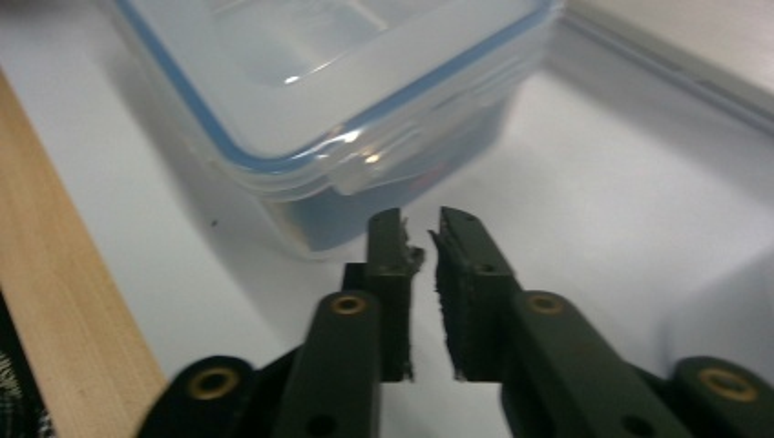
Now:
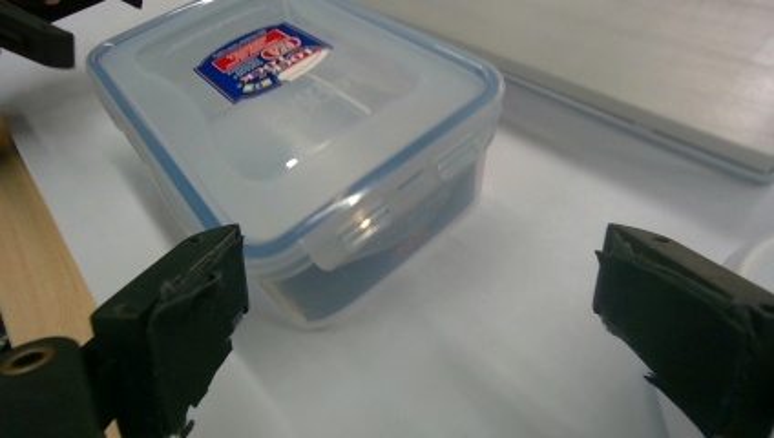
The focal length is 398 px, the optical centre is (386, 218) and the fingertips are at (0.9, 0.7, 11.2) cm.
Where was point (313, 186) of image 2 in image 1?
[334, 97]
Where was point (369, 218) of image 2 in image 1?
[397, 140]
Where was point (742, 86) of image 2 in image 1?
out of view
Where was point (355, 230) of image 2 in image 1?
[380, 153]
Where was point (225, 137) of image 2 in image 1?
[232, 34]
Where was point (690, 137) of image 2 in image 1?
[742, 91]
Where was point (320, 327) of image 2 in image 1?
[323, 258]
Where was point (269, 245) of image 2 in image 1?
[278, 160]
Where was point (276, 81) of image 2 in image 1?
out of view
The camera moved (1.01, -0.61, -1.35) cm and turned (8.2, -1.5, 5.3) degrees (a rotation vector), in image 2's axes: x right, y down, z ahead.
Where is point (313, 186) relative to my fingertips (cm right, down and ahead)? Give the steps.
In image 1: (334, 97)
Lens distortion: small
With the camera's turn undone = (334, 97) rotated by (-8.2, 1.5, -5.3) degrees = (338, 162)
Disparity in x = 338 - 313 = 25 px
Pixels from centre = 338 - 386 = -48 px
Depth = (focal length × move right - pixels from centre × move ahead) / disparity = (398 × 1.01 - (-48) × (-1.35)) / 25 = (401.98 - 64.8) / 25 = 337.18 / 25 = 13.5 cm
Right of the camera = (x - centre x) × depth / focal length = (313 - 386) × 13.5 / 398 = -2.5 cm
Down from the camera = (y - centre y) × depth / focal length = (186 - 218) × 13.5 / 398 = -1.1 cm
Offset = (right, down, depth) - fingertips = (-2.5, -1.1, 13.5) - (0.9, 0.7, 11.2) = (-3.4, -1.8, 2.3) cm
Would the fingertips close on that exact spot? no
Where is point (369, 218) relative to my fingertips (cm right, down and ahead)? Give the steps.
In image 1: (397, 140)
Lens distortion: small
With the camera's turn undone = (397, 140) rotated by (-8.2, 1.5, -5.3) degrees = (403, 197)
Disparity in x = 403 - 369 = 34 px
Pixels from centre = 403 - 386 = 17 px
Depth = (focal length × move right - pixels from centre × move ahead) / disparity = (398 × 1.01 - 17 × (-1.35)) / 34 = (401.98 - (-22.95)) / 34 = 424.93 / 34 = 12.5 cm
Right of the camera = (x - centre x) × depth / focal length = (369 - 386) × 12.5 / 398 = -0.5 cm
Down from the camera = (y - centre y) × depth / focal length = (218 - 218) × 12.5 / 398 = 0.0 cm
Offset = (right, down, depth) - fingertips = (-0.5, 0.0, 12.5) - (0.9, 0.7, 11.2) = (-1.4, -0.7, 1.3) cm
Would the fingertips close on that exact spot? maybe
